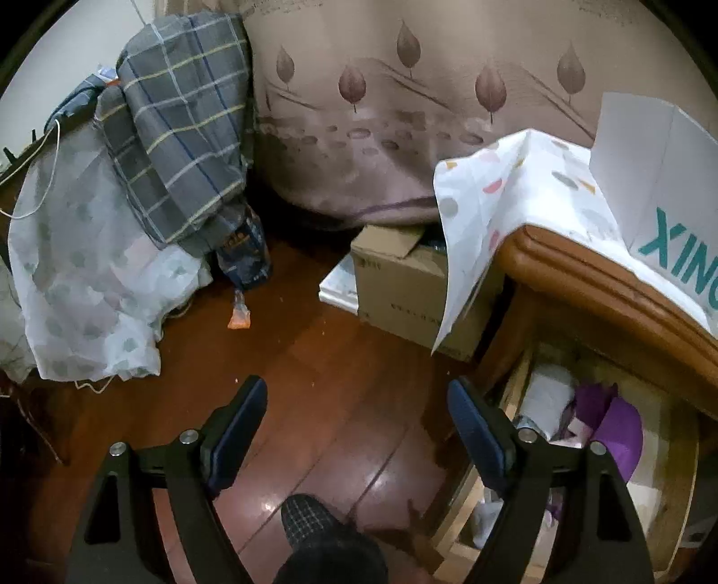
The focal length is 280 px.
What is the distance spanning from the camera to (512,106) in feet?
1.10

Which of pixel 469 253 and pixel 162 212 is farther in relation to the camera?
pixel 162 212

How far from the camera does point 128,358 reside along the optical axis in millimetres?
569

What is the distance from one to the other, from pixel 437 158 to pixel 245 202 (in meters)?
0.51

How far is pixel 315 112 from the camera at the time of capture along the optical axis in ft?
1.65

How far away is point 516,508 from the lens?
4.4 cm

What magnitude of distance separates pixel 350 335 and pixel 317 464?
1.065ft

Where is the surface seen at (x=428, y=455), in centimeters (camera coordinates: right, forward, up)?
(14.1, 48.2, -29.9)

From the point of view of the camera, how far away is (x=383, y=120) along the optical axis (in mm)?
473

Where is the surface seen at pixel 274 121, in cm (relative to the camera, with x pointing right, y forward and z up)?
(-21.3, 57.0, 46.9)

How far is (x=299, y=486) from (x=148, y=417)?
46.9 cm

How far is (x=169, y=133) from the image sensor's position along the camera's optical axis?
44.5 cm

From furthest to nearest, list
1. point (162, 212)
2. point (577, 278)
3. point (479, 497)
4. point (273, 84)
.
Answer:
1. point (162, 212)
2. point (273, 84)
3. point (479, 497)
4. point (577, 278)

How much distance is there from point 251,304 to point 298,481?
1.715ft

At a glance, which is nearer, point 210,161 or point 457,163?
point 457,163

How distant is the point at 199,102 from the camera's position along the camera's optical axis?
0.51m

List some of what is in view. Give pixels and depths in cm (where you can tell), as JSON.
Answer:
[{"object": "curtain", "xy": [404, 112], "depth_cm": 43.6}, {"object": "spotted cloth", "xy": [507, 193]}, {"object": "purple cloth", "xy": [615, 422]}, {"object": "wooden floor", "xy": [314, 360], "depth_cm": 65.1}, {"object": "open drawer", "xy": [507, 395], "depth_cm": 23.3}, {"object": "plaid cloth", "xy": [180, 135], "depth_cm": 47.1}]

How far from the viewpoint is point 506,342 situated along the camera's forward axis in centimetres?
22.5
